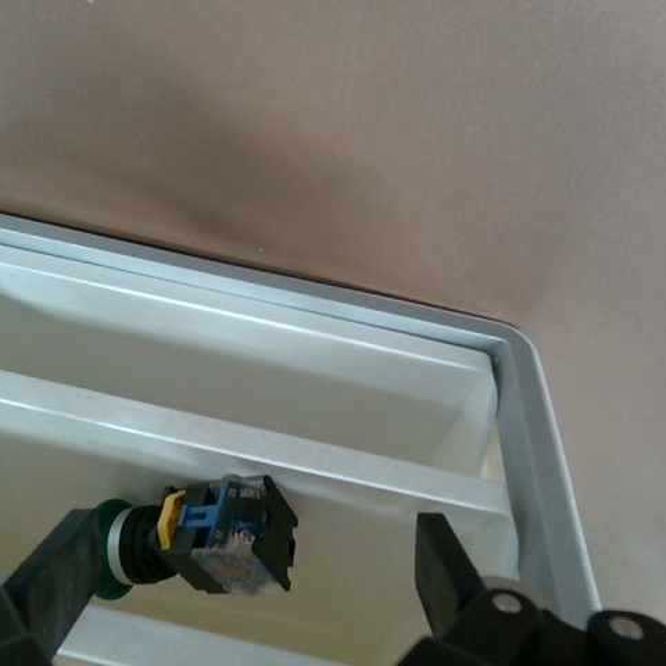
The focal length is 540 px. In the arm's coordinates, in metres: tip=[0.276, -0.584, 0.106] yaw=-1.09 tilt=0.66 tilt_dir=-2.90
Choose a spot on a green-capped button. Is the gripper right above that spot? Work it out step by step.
Green-capped button: at (208, 534)
Where the gripper would land: (257, 542)
Gap right in the picture: about -0.021 m
Gap up in the picture: about -0.021 m
Picture right, in the arm's axes = (cos(yaw), sin(yaw)) = (cos(-1.09), sin(-1.09)) = (0.462, -0.887)
Picture up, in the arm's axes = (-sin(yaw), cos(yaw)) = (0.887, 0.462)
Move = gap right * picture right + gap up * picture up = -0.021 * (0.462, -0.887) + (-0.021) * (0.887, 0.462) = (-0.028, 0.009) m
Target = tip + move = (0.276, -0.584) + (-0.028, 0.009) = (0.248, -0.575) m
Length of the move = sqrt((-0.028)^2 + 0.009^2) = 0.029 m
Lined up (within 0.02 m)? 0.029 >= 0.02, so no
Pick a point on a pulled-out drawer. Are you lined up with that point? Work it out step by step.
Pulled-out drawer: at (258, 294)
Where the gripper would land: (257, 542)
Gap right in the picture: about -0.022 m
Gap up in the picture: about 0.017 m
Picture right, in the arm's axes = (cos(yaw), sin(yaw)) = (cos(-1.09), sin(-1.09)) = (0.462, -0.887)
Picture up, in the arm's axes = (-sin(yaw), cos(yaw)) = (0.887, 0.462)
Move = gap right * picture right + gap up * picture up = -0.022 * (0.462, -0.887) + 0.017 * (0.887, 0.462) = (0.005, 0.027) m
Target = tip + move = (0.276, -0.584) + (0.005, 0.027) = (0.281, -0.557) m
Length of the move = sqrt(0.005^2 + 0.027^2) = 0.027 m
Lined up (within 0.02 m)? 0.027 >= 0.02, so no
